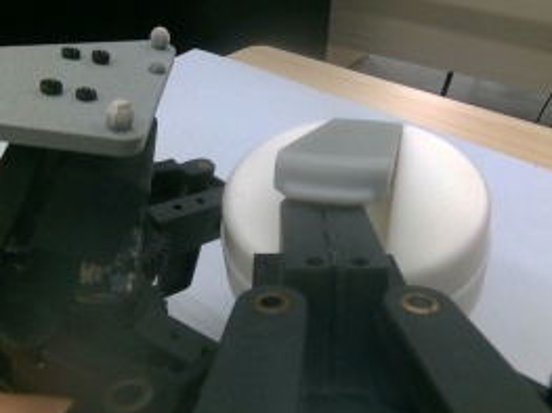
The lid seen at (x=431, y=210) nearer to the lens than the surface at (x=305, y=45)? yes
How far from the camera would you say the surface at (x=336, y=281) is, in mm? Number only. 78
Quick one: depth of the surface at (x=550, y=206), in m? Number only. 0.295
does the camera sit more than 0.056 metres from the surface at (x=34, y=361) yes
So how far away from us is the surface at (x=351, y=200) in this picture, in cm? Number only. 9.5
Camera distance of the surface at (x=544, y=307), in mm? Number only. 235
